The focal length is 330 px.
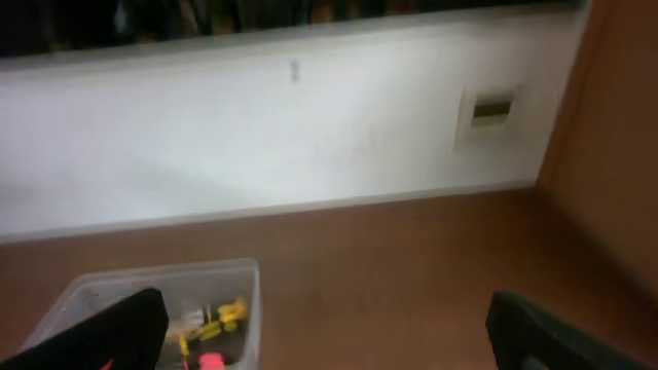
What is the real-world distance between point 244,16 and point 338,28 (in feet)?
0.582

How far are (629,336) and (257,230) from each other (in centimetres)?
68.0

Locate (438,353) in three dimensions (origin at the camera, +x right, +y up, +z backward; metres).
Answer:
(0.171, -0.257, -0.505)

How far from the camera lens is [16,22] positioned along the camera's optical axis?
1.955 ft

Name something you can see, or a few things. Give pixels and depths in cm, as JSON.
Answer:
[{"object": "white wall", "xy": [309, 135], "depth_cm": 73.9}, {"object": "container", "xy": [155, 280], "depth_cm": 56.2}]

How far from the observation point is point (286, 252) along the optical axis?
69.7cm

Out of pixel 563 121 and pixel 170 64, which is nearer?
pixel 170 64

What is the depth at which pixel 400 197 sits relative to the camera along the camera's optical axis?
0.822m

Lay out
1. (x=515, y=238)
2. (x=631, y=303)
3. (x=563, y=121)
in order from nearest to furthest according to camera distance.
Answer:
(x=631, y=303) < (x=515, y=238) < (x=563, y=121)

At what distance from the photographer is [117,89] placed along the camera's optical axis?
649 mm

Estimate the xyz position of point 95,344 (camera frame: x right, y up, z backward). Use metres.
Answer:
(-0.047, -0.033, -0.067)

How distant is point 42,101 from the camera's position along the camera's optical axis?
0.648 metres

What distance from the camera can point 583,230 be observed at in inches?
26.91

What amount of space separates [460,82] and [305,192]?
42.6 centimetres

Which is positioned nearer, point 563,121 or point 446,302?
point 446,302

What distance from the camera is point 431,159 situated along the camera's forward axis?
0.800 m

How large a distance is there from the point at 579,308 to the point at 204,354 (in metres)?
0.616

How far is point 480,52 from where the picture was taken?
671mm
